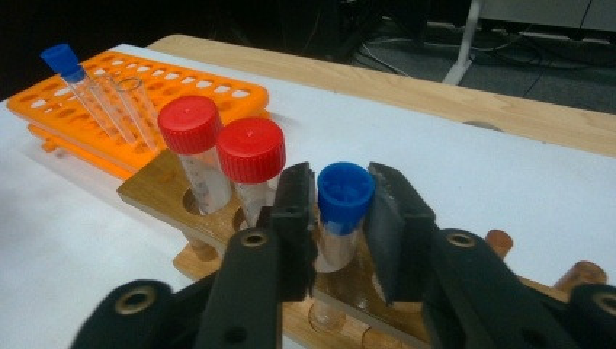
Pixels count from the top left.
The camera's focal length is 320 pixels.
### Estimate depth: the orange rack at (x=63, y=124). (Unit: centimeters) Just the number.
27.0

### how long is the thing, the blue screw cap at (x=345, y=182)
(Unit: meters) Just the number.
0.019

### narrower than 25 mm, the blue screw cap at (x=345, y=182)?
Yes

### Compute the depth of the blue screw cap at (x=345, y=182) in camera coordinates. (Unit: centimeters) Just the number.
8.1

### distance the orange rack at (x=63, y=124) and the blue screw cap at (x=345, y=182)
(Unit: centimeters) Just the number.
29.4

